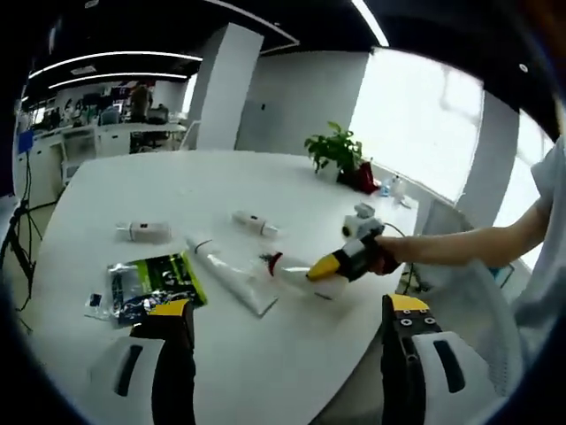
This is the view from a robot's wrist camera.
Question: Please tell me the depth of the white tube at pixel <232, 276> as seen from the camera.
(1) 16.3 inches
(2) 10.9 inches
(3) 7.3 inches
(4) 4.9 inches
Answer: 2

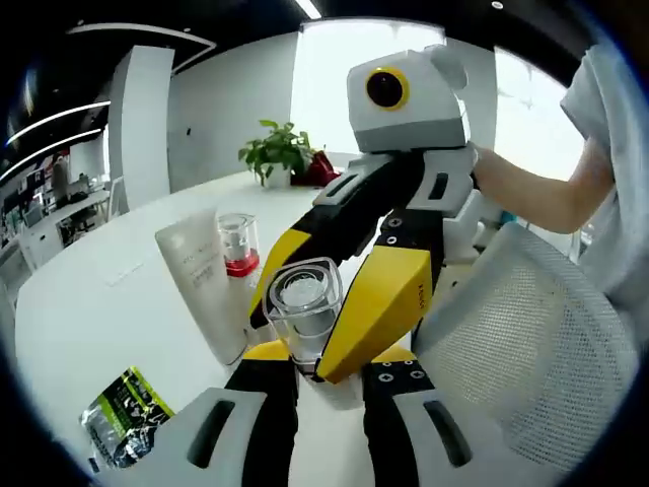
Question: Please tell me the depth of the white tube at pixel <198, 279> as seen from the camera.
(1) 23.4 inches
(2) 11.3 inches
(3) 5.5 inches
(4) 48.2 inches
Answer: 3

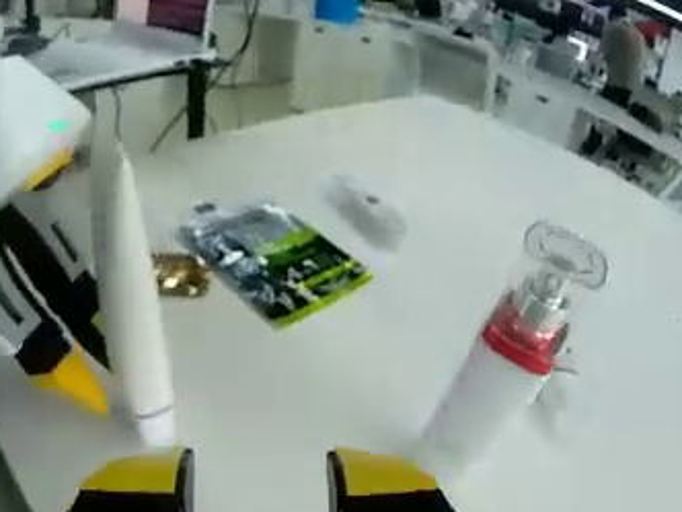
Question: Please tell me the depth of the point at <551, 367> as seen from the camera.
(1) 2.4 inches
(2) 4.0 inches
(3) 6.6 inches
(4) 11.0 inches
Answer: 3

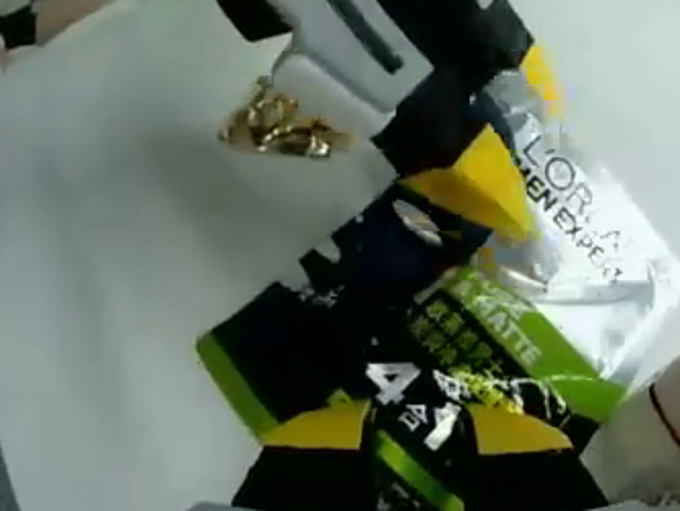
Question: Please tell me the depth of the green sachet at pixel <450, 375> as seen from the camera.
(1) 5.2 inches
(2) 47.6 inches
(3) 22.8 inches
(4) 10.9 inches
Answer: 1

